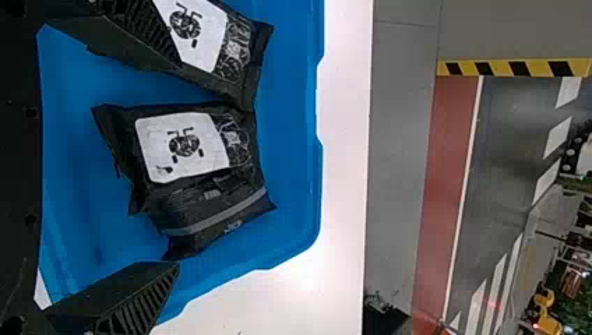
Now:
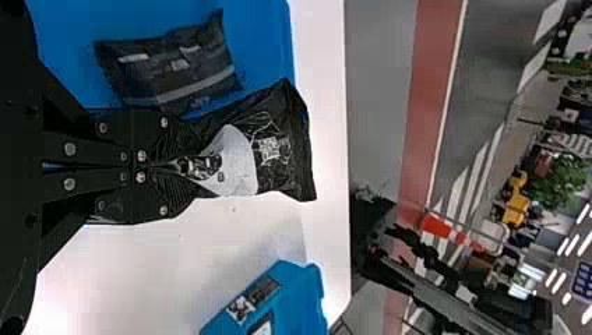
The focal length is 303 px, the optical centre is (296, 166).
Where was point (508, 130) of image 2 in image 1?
[528, 242]
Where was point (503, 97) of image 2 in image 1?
[519, 207]
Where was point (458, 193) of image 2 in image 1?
[478, 308]
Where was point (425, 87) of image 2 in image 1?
[439, 193]
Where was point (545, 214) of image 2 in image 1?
out of view
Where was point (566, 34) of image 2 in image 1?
[574, 153]
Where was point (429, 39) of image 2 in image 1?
[442, 149]
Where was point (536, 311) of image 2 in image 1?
out of view
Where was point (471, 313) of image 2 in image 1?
out of view
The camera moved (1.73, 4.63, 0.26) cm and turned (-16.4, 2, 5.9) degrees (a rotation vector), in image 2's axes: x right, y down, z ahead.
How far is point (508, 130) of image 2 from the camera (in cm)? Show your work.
Same point in image 1: (528, 242)
Lens distortion: small
Without the rotation = (528, 242) rotated by (16.4, -2, -5.9) degrees = (510, 131)
Shift in x = 510 − 508 = 2 px, too small to triangulate
Estimated depth ≈ 632.7 cm
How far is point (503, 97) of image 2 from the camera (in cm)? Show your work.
Same point in image 1: (519, 207)
Lens distortion: small
Without the rotation = (519, 207) rotated by (16.4, -2, -5.9) degrees = (504, 97)
Shift in x = 504 − 503 = 1 px, too small to triangulate
Estimated depth ≈ 507.5 cm
